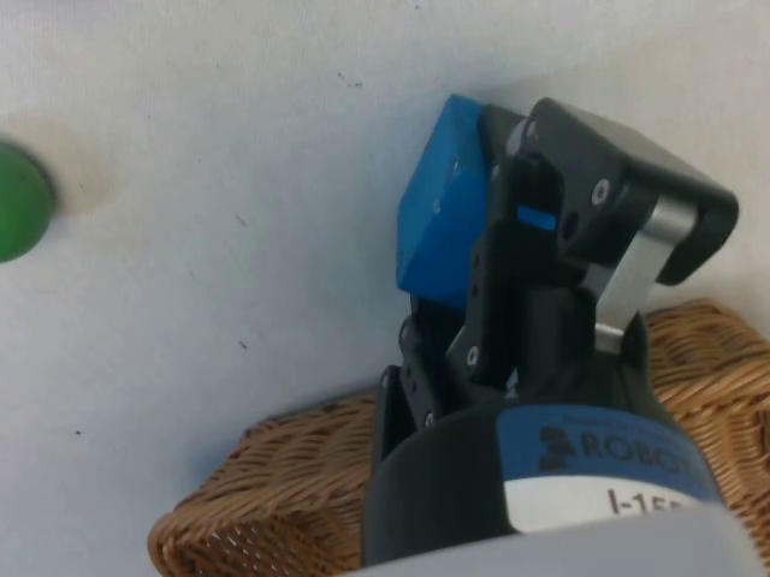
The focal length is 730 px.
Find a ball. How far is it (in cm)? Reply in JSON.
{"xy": [18, 202], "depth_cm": 24.7}
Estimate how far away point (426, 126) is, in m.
0.25
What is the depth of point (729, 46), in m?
0.23
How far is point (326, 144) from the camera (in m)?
0.26
